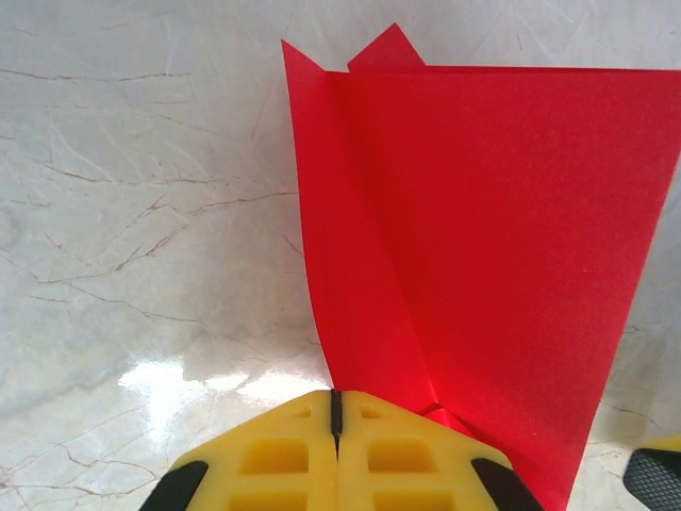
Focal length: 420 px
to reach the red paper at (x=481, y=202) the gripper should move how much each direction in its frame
Should be 1.3 inches right, 1.6 inches up and 1.0 inches forward.
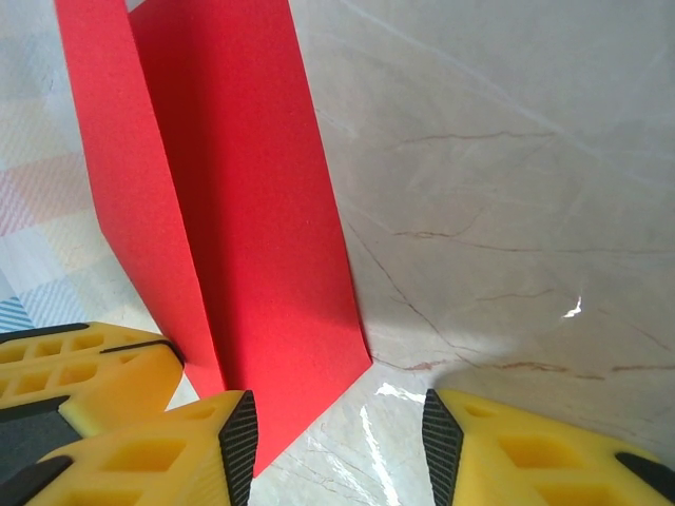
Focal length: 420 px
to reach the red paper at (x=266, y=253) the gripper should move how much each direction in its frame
Should be 0.7 inches left, 1.0 inches up and 1.0 inches forward.
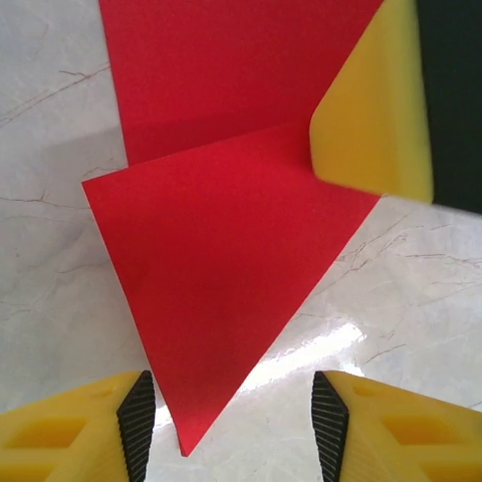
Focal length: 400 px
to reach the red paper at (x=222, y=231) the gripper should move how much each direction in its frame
Should be 0.1 inches left, 0.8 inches up and 1.9 inches forward.
